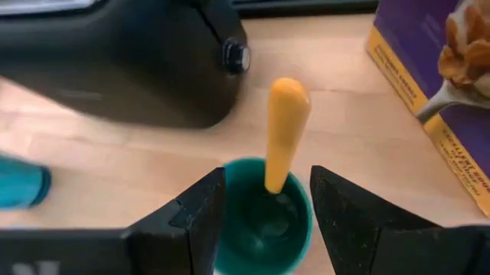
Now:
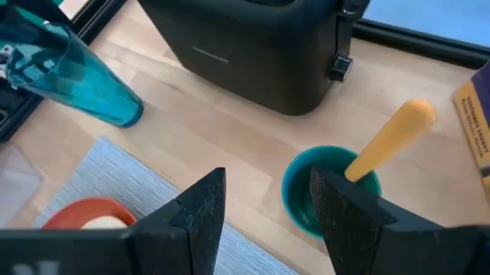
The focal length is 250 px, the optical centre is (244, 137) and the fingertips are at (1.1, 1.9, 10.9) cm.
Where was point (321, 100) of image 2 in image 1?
[232, 99]
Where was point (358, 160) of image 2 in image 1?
[268, 165]
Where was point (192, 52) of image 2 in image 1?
[67, 98]
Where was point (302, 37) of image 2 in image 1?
[152, 41]
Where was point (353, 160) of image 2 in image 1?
[265, 165]
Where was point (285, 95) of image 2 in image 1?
[179, 107]
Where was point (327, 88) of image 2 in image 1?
[236, 84]
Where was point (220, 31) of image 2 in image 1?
[65, 65]
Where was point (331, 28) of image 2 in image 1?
[194, 18]
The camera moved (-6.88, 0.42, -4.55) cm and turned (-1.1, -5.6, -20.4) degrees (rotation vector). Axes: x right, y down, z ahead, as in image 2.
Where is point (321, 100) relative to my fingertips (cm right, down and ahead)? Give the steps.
Same point in image 1: (232, 99)
Lens distortion: small
With the camera's turn undone = (232, 99) rotated by (1.1, 5.6, 20.4) degrees = (271, 97)
Disparity in x = 271 - 321 = -50 px
Pixels from centre = 271 - 244 = 27 px
Depth = (focal length * move right - pixels from centre * move ahead) / disparity = (250 * (-6.88) - 27 * (-4.55)) / (-50) = (-1720 - (-122.85)) / (-50) = -1597.15 / (-50) = 31.9 cm
Right of the camera = (x - centre x) * depth / focal length = (321 - 244) * 31.9 / 250 = 9.8 cm
Down from the camera = (y - centre y) * depth / focal length = (100 - 137) * 31.9 / 250 = -4.7 cm
From the fingertips = (right, down, depth) - fingertips = (9.8, -4.7, 31.9) - (1.1, 1.9, 10.9) = (8.7, -6.6, 21.0) cm
Between the fingers? no
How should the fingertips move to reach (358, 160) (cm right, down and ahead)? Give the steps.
Same point in image 1: (268, 165)
Lens distortion: small
With the camera's turn undone = (268, 165) rotated by (1.1, 5.6, 20.4) degrees = (282, 172)
Disparity in x = 282 - 358 = -76 px
Pixels from centre = 282 - 244 = 38 px
Depth = (focal length * move right - pixels from centre * move ahead) / disparity = (250 * (-6.88) - 38 * (-4.55)) / (-76) = (-1720 - (-172.9)) / (-76) = -1547.1 / (-76) = 20.4 cm
Right of the camera = (x - centre x) * depth / focal length = (358 - 244) * 20.4 / 250 = 9.3 cm
Down from the camera = (y - centre y) * depth / focal length = (160 - 137) * 20.4 / 250 = 1.9 cm
From the fingertips = (right, down, depth) - fingertips = (9.3, 1.9, 20.4) - (1.1, 1.9, 10.9) = (8.2, 0.0, 9.5) cm
Between the fingers? no
